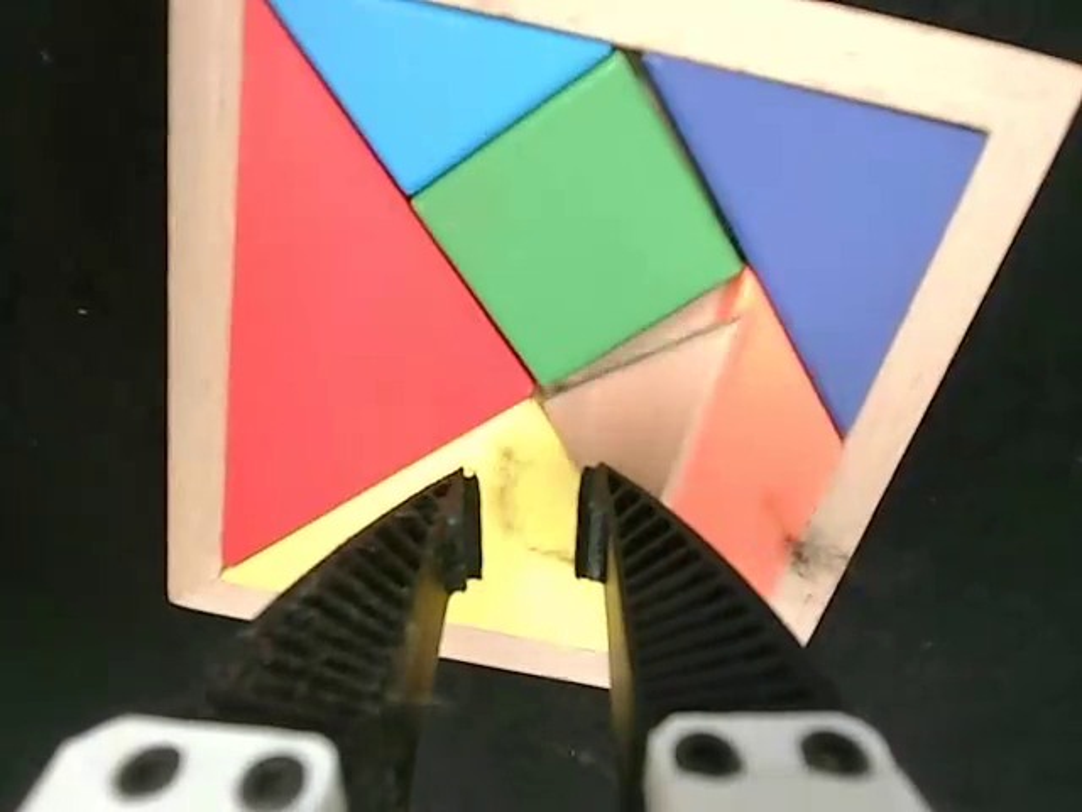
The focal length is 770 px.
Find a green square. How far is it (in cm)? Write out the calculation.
Pixel: (577, 239)
Edges: (479, 297), (683, 158)
Size in the image = √((683 − 479)² + (297 − 158)²) = 247 px
True size ≈ 3.9 cm
Distance = focal length × true size ÷ size in the image = 770 × 3.9 ÷ 247 = 12.2 cm
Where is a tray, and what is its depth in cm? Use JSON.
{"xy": [508, 641], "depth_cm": 16.0}
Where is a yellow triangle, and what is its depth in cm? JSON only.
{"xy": [526, 565], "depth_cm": 15.2}
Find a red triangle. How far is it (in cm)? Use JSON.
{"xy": [338, 322], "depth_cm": 13.1}
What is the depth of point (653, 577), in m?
0.10
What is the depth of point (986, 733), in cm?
17.2
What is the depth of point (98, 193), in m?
0.12
